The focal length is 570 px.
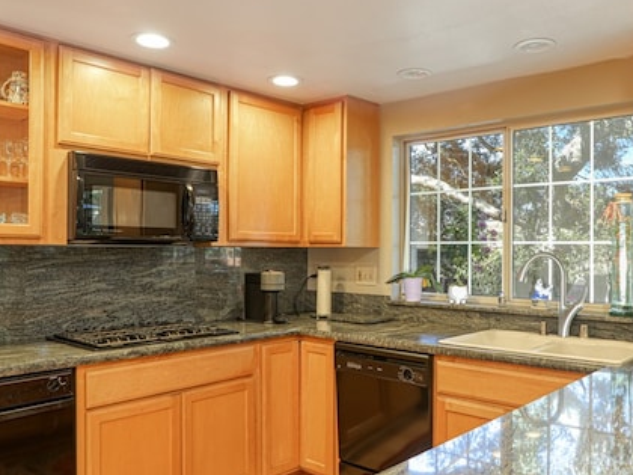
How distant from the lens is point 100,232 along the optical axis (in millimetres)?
2648

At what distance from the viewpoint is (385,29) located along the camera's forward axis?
2364 mm

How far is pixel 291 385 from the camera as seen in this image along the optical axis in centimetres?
308

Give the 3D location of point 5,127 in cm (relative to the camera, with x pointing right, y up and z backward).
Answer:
(-135, 48, -264)

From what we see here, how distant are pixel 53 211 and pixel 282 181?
52.6 inches

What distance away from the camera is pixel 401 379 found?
2.63 m

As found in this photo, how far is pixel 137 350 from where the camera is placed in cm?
250

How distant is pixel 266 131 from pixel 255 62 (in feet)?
2.09

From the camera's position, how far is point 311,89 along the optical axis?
3312 mm

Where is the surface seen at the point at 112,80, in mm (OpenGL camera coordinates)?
(-949, 733, -2789)

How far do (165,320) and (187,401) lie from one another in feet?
2.38

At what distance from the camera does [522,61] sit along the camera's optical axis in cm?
270

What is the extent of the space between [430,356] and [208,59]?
1768 millimetres

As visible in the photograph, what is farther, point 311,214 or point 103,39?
point 311,214

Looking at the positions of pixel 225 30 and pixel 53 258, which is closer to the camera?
pixel 225 30

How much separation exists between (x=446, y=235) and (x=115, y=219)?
1880mm

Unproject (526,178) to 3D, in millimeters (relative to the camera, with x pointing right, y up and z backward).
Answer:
(1176, 329, -3074)

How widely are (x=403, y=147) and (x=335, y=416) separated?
1.76 m

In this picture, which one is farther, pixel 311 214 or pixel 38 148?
pixel 311 214

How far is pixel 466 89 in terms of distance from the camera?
3236 mm

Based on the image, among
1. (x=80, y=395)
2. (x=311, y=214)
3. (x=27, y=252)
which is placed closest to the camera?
(x=80, y=395)

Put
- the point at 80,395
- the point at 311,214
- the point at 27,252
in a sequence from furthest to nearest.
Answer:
the point at 311,214 > the point at 27,252 > the point at 80,395

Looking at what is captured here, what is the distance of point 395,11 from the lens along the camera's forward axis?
218 cm
